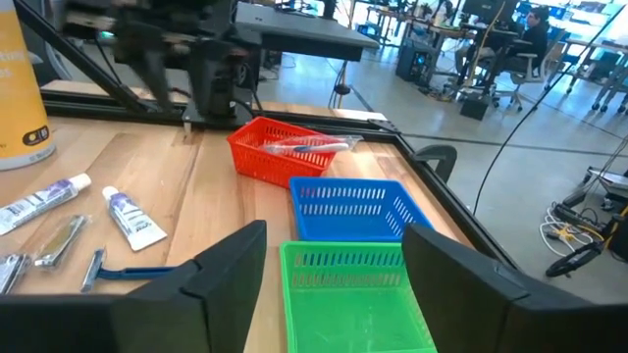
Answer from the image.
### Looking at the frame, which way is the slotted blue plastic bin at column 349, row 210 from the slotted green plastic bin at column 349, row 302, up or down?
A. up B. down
A. up

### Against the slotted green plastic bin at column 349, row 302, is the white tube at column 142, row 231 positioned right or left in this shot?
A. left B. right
A. left

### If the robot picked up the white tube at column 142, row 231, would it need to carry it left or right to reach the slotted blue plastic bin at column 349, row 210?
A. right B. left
A. right

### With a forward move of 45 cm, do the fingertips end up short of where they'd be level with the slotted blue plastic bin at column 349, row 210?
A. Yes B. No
B. No

